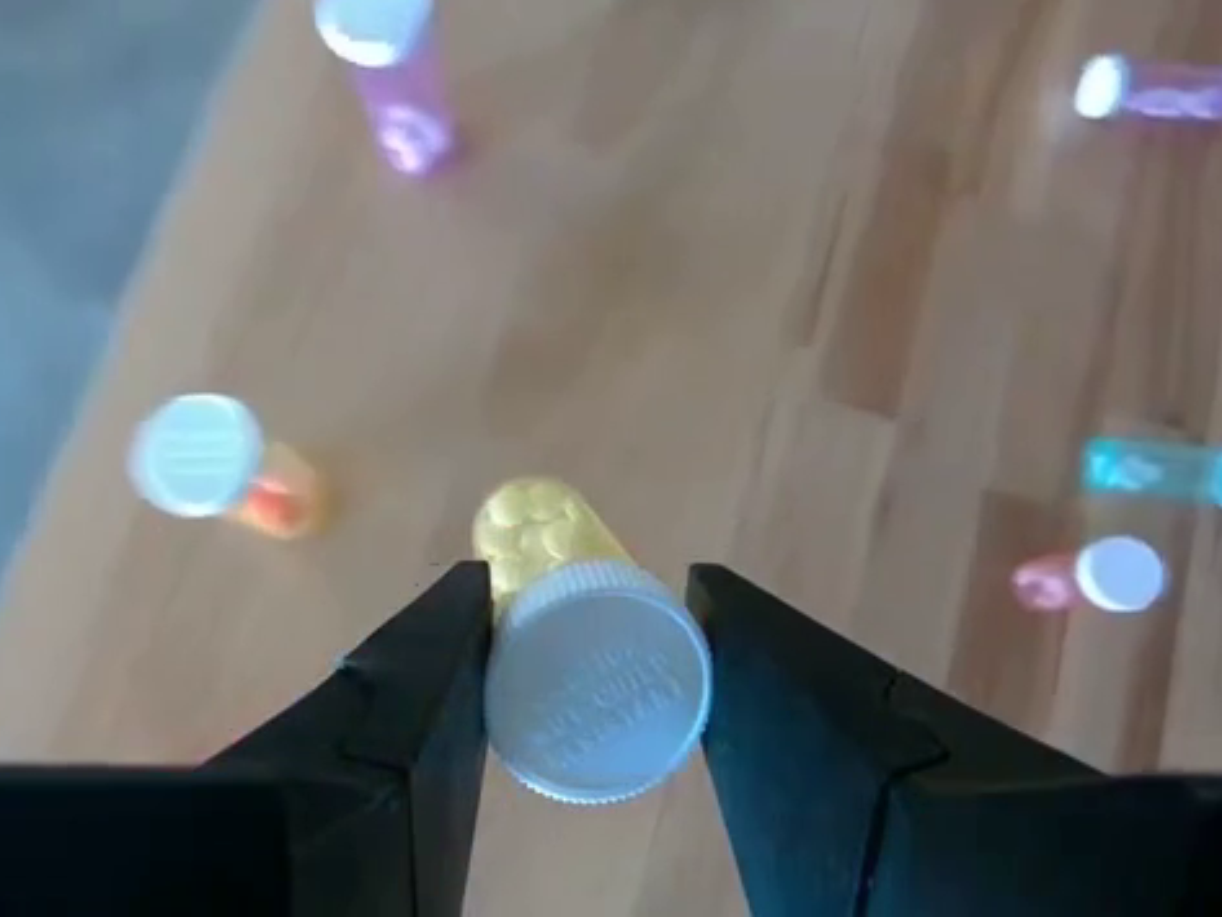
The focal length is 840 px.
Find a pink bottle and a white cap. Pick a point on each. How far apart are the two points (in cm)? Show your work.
Pink bottle: at (399, 27), depth ≈ 20.6 cm
White cap: at (600, 670), depth ≈ 8.7 cm
Gap in the image plane ≈ 13.5 cm
Depth gap = 20.6 - 8.7 = 11.9 cm
Total distance = √(gap in the image plane² + depth gap²) = √(13.5² + 11.9²) = 18.0 cm
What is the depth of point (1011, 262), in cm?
39.1
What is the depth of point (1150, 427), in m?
0.369
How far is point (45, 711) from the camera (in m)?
0.230
